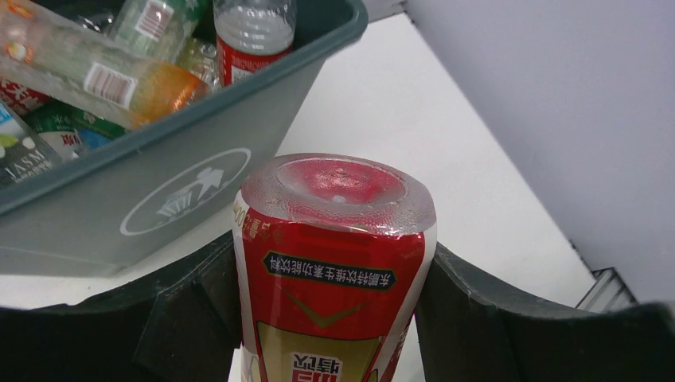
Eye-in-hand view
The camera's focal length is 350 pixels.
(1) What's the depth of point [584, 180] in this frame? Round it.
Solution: Roughly 67cm.
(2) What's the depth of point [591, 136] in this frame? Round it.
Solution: Roughly 62cm.
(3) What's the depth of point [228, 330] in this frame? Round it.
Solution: Roughly 11cm.
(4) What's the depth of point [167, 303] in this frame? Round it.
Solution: Roughly 7cm.
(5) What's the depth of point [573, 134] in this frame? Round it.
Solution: Roughly 64cm.
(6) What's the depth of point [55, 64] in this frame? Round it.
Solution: Roughly 26cm.
